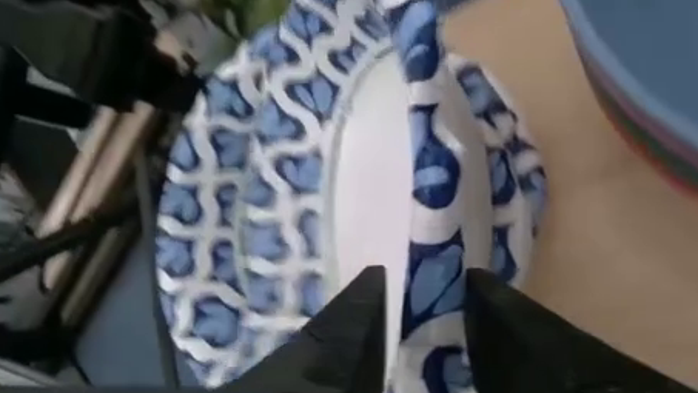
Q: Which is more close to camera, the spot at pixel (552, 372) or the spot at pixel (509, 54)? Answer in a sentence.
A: The closer one is the spot at pixel (552, 372).
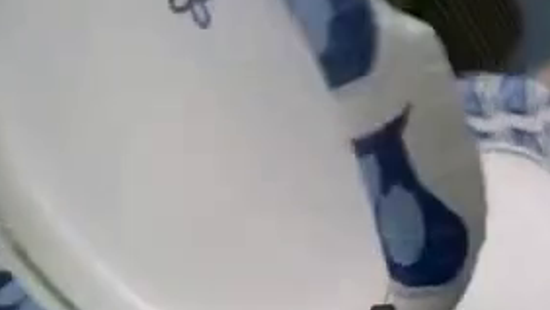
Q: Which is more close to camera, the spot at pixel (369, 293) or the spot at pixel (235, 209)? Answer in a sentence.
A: The closer one is the spot at pixel (369, 293).
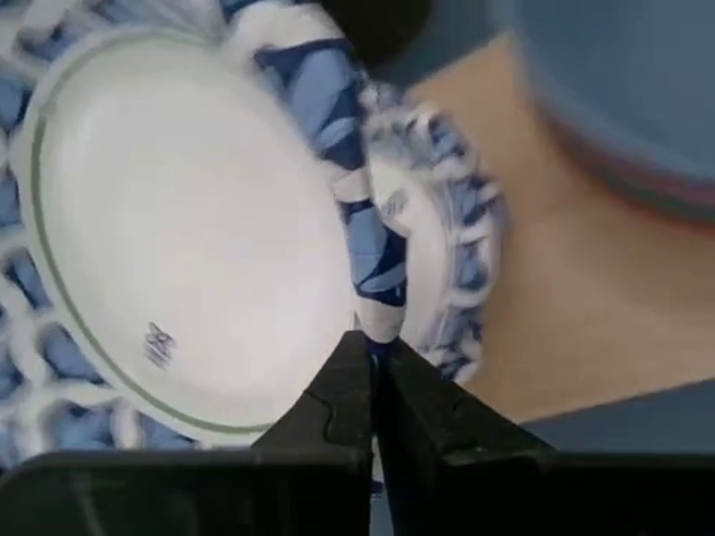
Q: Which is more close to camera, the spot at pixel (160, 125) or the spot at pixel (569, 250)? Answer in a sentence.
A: The closer one is the spot at pixel (160, 125).
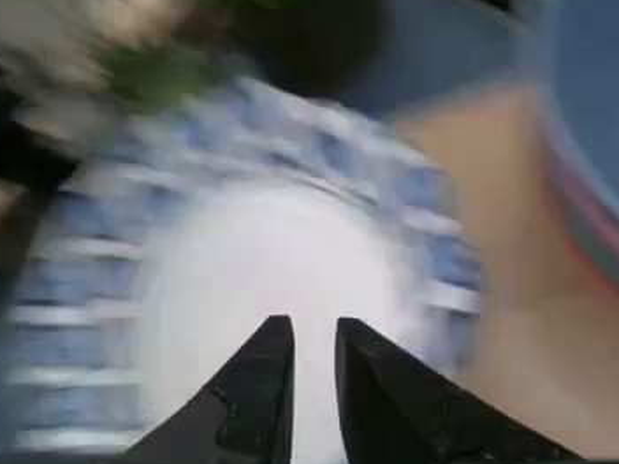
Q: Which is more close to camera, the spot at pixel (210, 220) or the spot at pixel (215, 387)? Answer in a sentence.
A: The closer one is the spot at pixel (215, 387).
